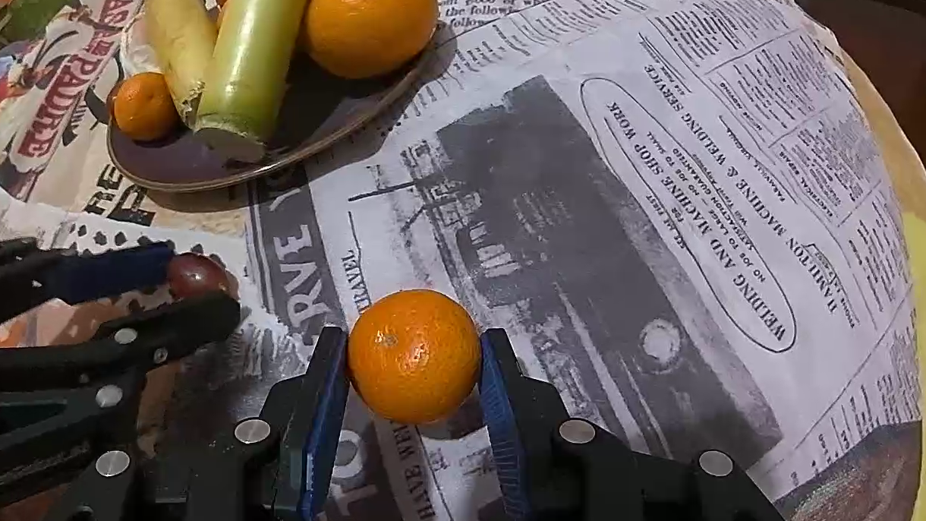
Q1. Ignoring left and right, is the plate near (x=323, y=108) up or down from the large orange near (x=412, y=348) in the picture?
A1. up

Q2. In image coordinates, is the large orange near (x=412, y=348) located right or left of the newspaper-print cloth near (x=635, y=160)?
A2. left

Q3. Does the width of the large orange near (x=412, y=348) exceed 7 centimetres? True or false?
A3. false

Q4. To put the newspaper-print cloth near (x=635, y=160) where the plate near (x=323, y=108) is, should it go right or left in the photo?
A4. left

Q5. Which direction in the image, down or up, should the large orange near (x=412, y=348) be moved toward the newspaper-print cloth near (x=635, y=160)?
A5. up

